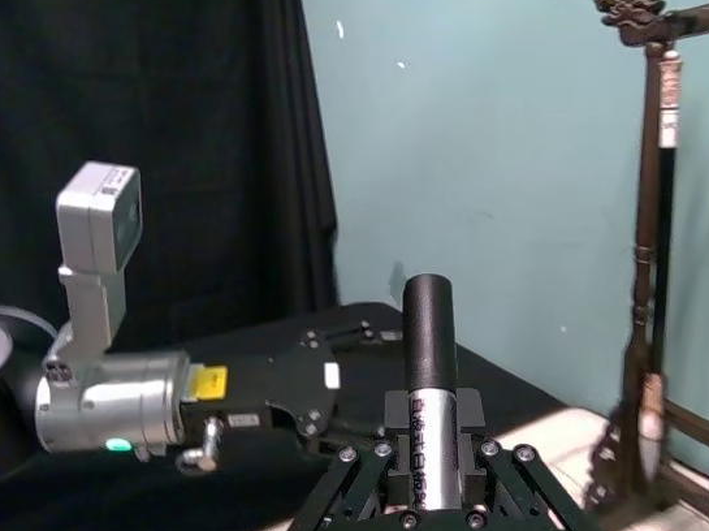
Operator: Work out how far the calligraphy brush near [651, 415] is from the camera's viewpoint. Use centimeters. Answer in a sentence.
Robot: I'd estimate 31.6 cm.
